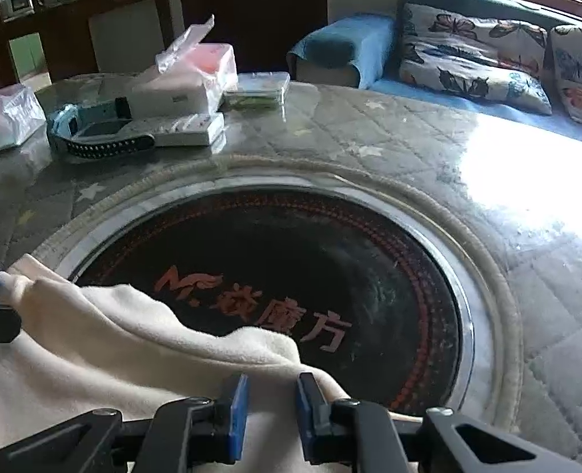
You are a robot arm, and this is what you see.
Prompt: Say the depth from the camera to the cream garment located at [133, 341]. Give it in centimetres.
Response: 17.1 centimetres

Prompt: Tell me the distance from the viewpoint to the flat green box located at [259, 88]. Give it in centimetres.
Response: 44.7 centimetres

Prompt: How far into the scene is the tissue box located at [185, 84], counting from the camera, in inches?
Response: 15.5 inches

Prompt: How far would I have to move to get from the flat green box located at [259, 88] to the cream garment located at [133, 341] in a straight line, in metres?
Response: 0.347 metres

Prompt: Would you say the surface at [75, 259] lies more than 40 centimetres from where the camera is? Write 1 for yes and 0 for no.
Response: 0

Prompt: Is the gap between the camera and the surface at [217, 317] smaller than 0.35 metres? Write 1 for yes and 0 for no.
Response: 1

